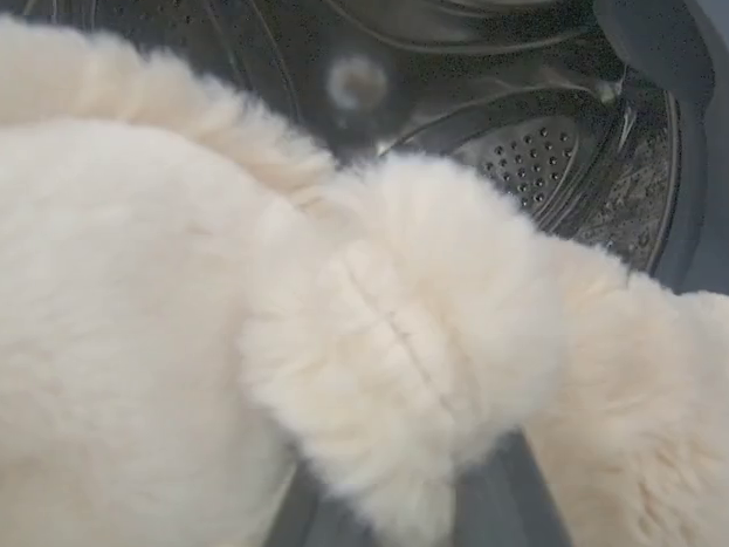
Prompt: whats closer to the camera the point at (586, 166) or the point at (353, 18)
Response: the point at (353, 18)

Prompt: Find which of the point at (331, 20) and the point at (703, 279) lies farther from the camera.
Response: the point at (331, 20)

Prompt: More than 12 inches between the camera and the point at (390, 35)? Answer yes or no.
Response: yes

